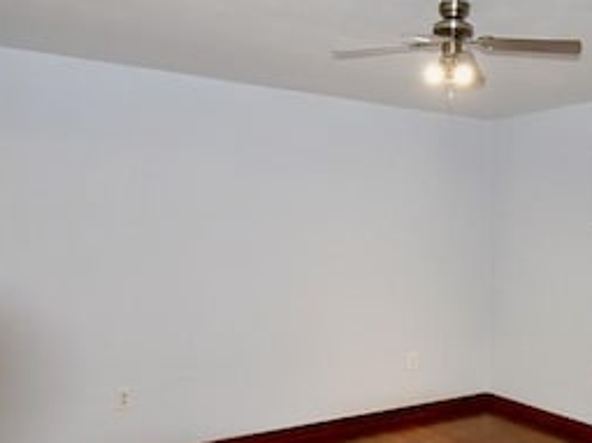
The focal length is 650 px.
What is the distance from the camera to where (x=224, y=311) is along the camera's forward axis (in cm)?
411

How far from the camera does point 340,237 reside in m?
4.44

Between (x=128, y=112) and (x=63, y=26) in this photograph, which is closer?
(x=63, y=26)

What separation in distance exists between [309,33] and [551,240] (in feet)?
7.95

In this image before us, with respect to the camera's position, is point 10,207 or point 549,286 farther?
point 549,286

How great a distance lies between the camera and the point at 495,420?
4.62 m

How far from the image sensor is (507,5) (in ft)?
7.83

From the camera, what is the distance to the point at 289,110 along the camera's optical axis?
4.28 m

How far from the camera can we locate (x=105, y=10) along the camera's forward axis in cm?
293

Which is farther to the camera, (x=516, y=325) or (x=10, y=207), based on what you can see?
(x=516, y=325)

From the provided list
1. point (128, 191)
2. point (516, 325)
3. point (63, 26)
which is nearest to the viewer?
point (63, 26)

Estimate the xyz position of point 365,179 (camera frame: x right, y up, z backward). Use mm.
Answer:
(512, 292, -4524)

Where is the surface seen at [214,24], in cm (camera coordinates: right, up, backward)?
(-32, 87, -301)

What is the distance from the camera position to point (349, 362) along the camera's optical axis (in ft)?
14.6

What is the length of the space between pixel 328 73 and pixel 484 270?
83.7 inches

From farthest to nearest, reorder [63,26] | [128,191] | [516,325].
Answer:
[516,325] → [128,191] → [63,26]

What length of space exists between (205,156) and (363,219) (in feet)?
3.75

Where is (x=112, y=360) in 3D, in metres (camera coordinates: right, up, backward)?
(-0.94, -0.75, -3.87)

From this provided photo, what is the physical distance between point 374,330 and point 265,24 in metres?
2.38

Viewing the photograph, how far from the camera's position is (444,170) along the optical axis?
4792 millimetres

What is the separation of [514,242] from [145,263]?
2599mm

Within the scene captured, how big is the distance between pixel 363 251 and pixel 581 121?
5.74 feet

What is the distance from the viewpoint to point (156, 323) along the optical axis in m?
3.96
